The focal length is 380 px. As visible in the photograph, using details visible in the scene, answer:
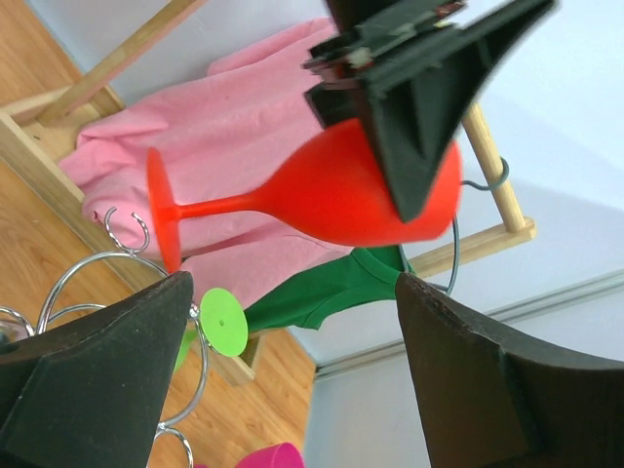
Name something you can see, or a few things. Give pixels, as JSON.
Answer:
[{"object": "wine glass rack", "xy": [73, 283]}]

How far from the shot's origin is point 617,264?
787mm

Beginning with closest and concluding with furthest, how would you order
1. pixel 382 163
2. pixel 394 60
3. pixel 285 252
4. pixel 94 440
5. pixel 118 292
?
pixel 94 440 → pixel 394 60 → pixel 382 163 → pixel 285 252 → pixel 118 292

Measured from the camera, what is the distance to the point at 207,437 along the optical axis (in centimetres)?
62.0

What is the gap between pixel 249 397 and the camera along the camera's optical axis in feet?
2.444

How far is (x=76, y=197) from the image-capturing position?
529mm

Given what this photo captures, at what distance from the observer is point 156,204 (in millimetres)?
184

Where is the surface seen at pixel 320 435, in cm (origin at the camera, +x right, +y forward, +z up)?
(2.7, 90.9, -49.1)

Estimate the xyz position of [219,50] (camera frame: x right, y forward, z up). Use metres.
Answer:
(-0.162, 0.684, 0.329)

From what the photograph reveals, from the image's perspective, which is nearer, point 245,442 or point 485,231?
point 485,231

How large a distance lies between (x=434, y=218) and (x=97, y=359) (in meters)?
0.189

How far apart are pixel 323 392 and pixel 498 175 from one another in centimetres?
73.5

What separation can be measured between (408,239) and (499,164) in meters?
0.379

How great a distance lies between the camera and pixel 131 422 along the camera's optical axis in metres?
0.098

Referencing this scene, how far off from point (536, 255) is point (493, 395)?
86.0cm

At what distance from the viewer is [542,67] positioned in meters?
0.635

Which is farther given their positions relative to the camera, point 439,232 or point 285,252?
point 285,252

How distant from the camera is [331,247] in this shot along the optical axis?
0.461 metres
